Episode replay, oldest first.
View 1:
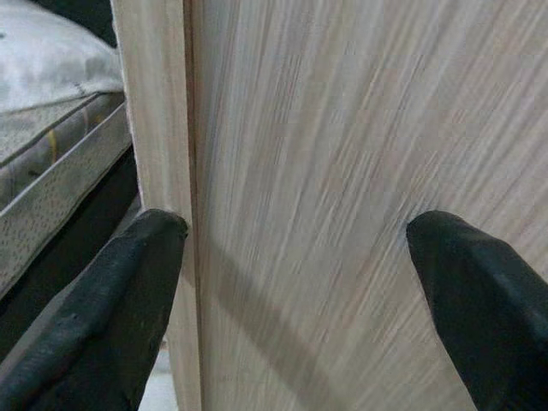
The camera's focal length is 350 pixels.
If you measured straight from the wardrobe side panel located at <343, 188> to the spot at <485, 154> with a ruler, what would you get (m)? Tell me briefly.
About 0.036 m.

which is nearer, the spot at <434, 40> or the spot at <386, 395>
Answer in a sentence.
That's the spot at <434, 40>.

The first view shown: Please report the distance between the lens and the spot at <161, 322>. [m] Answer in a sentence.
It's 0.081 m away.

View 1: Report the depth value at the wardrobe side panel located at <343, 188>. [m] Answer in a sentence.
It's 0.098 m away.

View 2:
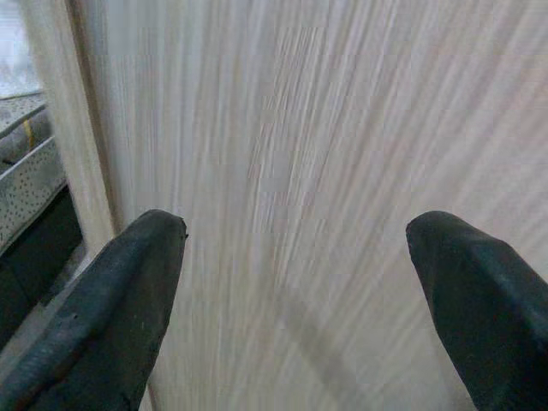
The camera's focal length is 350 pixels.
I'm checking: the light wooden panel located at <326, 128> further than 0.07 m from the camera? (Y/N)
Y

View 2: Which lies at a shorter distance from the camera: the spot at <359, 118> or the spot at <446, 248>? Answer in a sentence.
The spot at <446, 248> is nearer the lens.

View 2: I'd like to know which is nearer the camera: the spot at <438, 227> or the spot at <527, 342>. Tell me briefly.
the spot at <527, 342>

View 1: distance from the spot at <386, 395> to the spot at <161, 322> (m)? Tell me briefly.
Roughly 0.117 m in a straight line.

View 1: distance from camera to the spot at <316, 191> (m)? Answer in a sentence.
It's 0.100 m away.

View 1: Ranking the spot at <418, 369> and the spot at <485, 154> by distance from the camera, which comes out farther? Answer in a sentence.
The spot at <418, 369> is the farther one.

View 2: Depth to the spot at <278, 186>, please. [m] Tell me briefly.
0.162 m from the camera.

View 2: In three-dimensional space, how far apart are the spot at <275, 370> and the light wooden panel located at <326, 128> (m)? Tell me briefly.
Looks like 0.172 m.

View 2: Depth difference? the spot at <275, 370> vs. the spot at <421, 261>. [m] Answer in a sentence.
The gap is 0.137 m.

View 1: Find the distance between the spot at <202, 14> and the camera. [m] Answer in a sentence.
I'd say 0.075 m.

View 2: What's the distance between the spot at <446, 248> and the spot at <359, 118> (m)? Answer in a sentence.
My estimate is 0.067 m.

